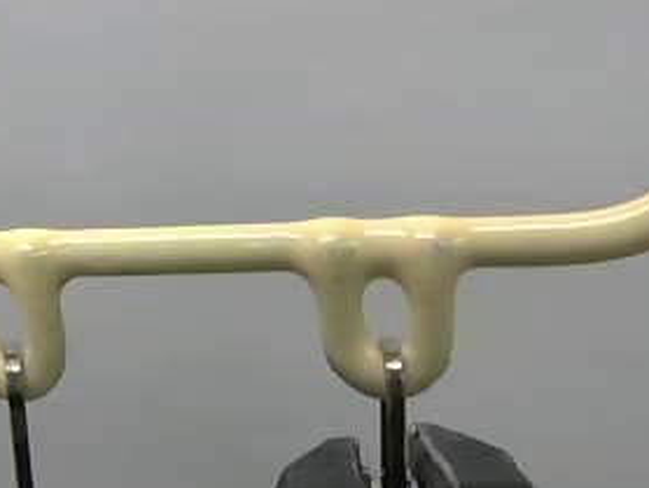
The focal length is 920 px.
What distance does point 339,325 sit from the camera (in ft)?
0.365

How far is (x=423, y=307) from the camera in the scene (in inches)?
4.23

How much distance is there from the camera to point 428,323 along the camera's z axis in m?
0.107

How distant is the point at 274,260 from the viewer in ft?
0.361

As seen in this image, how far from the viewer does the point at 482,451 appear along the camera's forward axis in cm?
8.8

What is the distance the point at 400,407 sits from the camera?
0.353 feet

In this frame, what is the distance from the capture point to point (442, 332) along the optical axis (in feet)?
0.354
